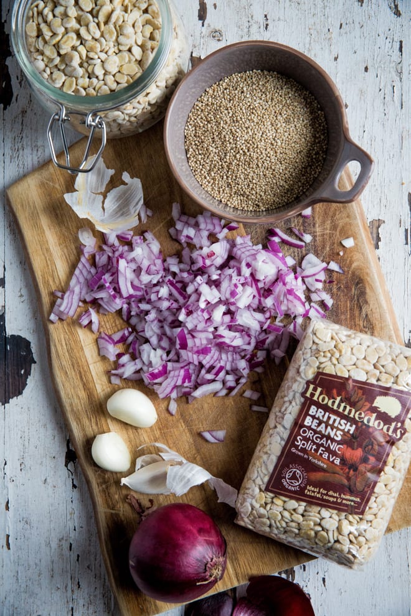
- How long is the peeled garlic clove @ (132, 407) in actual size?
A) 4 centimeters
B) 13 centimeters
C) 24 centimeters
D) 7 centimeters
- A) 4 centimeters
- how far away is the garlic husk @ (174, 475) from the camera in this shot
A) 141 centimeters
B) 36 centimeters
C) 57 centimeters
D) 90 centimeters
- C) 57 centimeters
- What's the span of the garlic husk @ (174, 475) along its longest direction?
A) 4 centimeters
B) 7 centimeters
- B) 7 centimeters
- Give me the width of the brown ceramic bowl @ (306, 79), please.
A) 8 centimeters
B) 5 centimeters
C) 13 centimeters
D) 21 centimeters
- C) 13 centimeters
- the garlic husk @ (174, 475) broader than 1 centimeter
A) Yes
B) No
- A) Yes
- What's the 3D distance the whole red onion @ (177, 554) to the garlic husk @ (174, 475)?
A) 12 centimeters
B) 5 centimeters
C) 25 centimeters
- B) 5 centimeters
